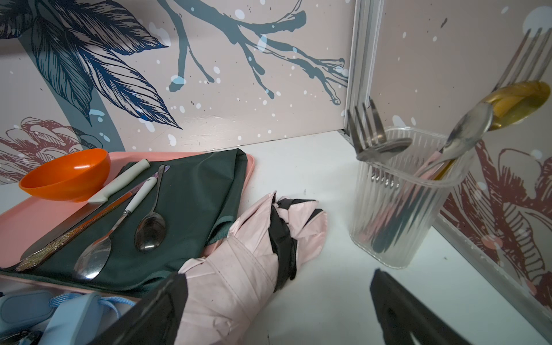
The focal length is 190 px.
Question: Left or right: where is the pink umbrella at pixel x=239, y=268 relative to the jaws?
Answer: Left

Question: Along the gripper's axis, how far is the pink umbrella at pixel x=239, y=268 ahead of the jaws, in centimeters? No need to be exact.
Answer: ~5 cm

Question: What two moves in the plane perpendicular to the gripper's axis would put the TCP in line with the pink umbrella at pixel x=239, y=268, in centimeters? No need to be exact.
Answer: Left by 3 cm, down by 6 cm

